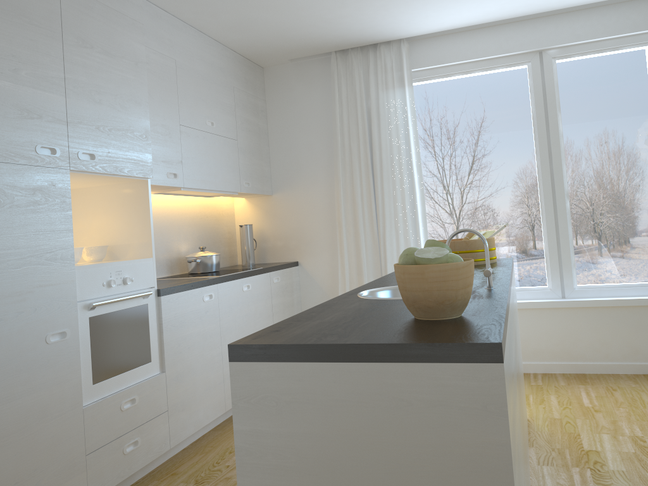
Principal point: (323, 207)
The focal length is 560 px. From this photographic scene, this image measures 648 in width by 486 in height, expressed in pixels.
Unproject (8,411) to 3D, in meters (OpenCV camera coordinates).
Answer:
(-1.18, 0.76, 2.09)

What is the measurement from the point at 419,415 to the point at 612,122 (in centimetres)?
379

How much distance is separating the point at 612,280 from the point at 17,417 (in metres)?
3.91

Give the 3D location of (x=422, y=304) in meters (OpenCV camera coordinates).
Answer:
(0.24, 0.24, 1.38)

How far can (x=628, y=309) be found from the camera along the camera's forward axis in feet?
13.3

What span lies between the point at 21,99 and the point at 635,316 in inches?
161

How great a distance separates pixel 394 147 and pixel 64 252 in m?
2.81

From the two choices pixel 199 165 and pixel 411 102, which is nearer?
pixel 199 165

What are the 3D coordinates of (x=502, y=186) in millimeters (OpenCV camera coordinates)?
(1420, -169, 4448)

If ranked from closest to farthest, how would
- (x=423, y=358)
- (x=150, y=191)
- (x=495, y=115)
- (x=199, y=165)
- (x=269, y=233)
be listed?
(x=423, y=358), (x=150, y=191), (x=199, y=165), (x=495, y=115), (x=269, y=233)

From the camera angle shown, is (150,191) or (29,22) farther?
(150,191)

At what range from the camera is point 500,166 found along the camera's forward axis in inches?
175

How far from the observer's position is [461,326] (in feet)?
4.20

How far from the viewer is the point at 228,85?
4.38 meters

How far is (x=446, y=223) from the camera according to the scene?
15.0 ft

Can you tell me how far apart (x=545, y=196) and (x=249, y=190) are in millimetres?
2330

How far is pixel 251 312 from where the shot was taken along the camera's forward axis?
4.00 meters

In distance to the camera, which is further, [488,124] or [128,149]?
[488,124]

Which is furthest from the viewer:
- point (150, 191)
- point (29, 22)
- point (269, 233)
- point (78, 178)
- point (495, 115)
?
point (269, 233)

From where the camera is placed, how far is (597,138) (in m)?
4.23

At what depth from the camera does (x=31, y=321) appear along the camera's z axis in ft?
7.27

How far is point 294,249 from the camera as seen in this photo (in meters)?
4.92

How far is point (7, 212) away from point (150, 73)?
5.08 ft
